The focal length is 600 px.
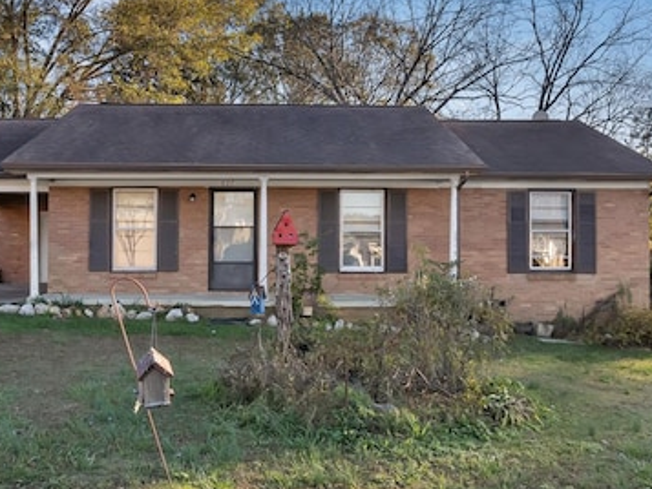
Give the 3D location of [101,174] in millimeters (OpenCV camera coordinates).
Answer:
(-4397, -1372, 11366)

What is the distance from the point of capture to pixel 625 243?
1369 cm

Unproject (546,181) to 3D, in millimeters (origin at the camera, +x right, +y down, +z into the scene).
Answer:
(4648, -1348, 13412)

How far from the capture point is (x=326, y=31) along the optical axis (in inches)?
989

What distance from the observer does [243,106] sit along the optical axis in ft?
49.4

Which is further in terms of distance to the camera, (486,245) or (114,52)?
(114,52)

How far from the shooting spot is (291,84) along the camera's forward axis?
26305 millimetres

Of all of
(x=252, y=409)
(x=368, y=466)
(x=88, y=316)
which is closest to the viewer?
(x=368, y=466)

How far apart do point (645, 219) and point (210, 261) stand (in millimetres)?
9364

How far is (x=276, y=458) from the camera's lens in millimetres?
4726

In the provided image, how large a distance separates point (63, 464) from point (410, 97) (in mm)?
23461

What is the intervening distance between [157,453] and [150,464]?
0.25m

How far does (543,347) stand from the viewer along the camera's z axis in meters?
11.6

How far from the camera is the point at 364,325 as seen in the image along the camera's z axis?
21.1ft

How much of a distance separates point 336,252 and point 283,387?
23.7ft

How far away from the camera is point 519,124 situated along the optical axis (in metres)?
15.7

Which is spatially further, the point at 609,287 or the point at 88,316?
the point at 609,287

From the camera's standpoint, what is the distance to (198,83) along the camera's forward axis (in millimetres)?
26891

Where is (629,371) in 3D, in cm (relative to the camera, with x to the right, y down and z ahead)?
(462, 195, 986)

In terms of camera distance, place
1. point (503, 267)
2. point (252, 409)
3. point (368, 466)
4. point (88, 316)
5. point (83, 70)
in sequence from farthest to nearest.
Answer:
1. point (83, 70)
2. point (503, 267)
3. point (88, 316)
4. point (252, 409)
5. point (368, 466)

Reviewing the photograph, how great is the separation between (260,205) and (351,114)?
393 centimetres

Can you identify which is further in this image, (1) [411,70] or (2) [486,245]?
(1) [411,70]

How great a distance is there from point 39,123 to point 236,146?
21.2ft
